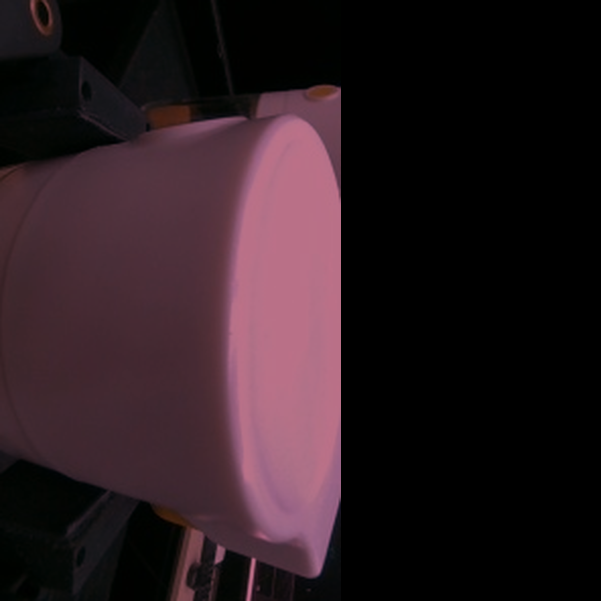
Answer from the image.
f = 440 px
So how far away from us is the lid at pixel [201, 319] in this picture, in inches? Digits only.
2.0
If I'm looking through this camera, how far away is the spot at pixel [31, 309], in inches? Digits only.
2.5
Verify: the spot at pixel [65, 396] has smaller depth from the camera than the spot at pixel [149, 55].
Yes.
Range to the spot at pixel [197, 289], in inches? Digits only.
2.0
